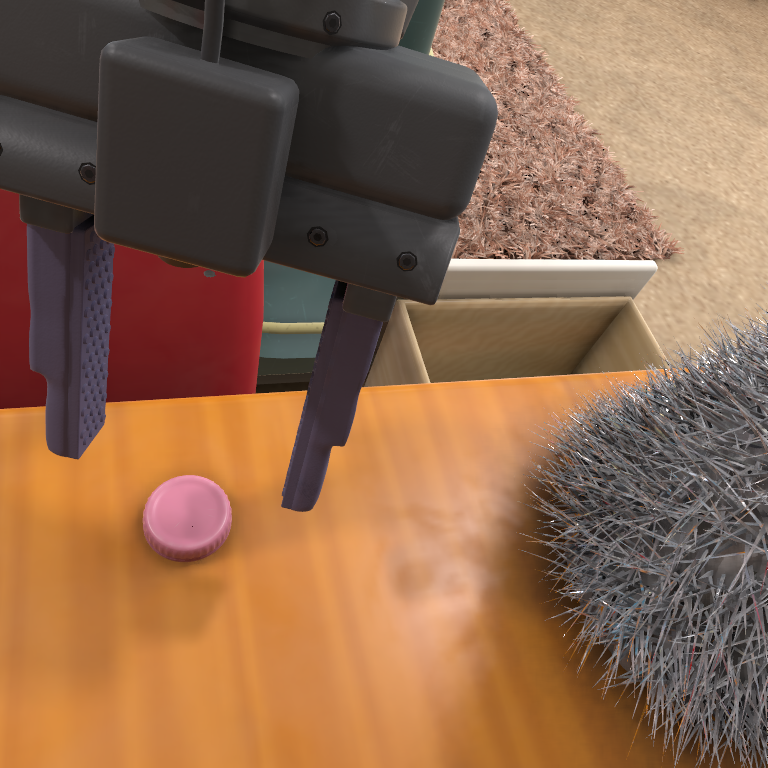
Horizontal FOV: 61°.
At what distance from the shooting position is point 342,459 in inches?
11.43

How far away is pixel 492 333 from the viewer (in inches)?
29.08

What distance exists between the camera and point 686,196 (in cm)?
197.6

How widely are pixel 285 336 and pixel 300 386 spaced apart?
28.3 cm

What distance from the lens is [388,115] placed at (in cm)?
13.0

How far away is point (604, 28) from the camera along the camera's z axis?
2.57m

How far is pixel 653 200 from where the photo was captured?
1918 millimetres

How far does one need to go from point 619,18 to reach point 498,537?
9.818 feet

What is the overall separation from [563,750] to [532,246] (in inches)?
57.89

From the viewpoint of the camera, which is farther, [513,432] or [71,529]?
[513,432]

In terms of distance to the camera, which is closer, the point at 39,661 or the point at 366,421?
the point at 39,661

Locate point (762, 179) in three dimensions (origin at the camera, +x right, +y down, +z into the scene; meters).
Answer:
(1.261, -0.681, 2.156)

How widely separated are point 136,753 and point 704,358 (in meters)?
0.26

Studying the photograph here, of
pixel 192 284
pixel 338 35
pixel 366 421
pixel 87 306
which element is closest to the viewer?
pixel 338 35

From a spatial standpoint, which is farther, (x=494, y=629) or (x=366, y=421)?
(x=366, y=421)

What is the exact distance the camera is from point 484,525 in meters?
0.29

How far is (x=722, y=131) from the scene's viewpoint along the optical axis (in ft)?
7.52

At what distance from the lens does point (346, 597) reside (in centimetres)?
25.5

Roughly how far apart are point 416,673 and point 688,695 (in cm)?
10.5

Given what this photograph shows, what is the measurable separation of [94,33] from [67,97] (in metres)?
0.01

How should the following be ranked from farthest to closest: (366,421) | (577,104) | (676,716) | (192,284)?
1. (577,104)
2. (192,284)
3. (366,421)
4. (676,716)

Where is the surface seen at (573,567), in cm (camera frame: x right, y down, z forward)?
(7.9, 7.6, 26.9)

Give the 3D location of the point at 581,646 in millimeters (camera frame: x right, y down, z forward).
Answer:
(75, 100, 246)
